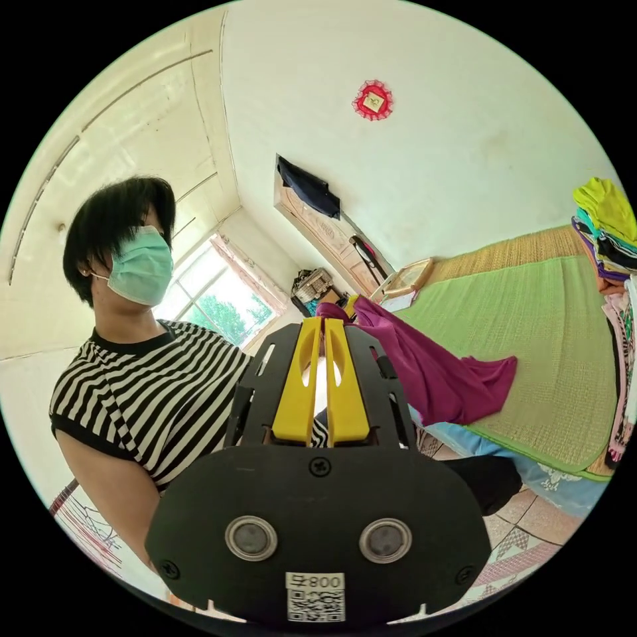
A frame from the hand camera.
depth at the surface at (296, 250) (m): 3.39
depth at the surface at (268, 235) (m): 3.76
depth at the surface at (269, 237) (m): 3.77
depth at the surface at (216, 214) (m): 3.08
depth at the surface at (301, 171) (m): 1.49
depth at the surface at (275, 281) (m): 3.94
